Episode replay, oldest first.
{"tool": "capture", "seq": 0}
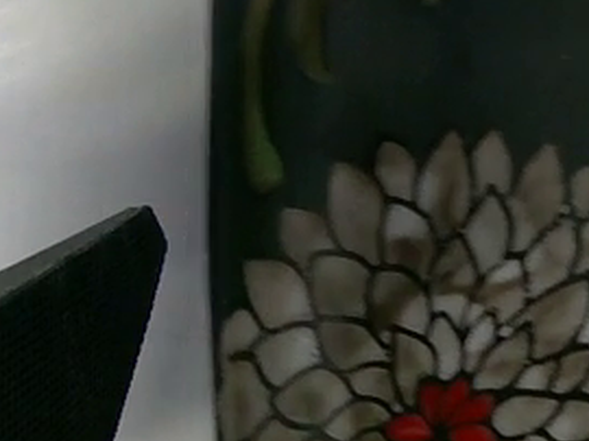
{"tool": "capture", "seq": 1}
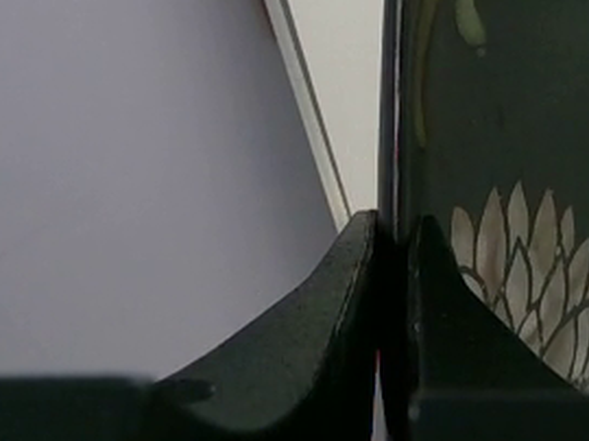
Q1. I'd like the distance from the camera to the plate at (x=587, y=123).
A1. 0.185 meters

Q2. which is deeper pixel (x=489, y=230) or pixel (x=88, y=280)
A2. pixel (x=88, y=280)

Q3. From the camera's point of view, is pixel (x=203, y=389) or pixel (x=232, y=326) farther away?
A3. pixel (x=232, y=326)

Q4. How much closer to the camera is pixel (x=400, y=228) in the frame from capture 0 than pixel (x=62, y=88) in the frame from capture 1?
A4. 0.238 meters

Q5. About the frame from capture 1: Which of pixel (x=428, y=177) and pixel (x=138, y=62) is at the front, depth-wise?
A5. pixel (x=428, y=177)

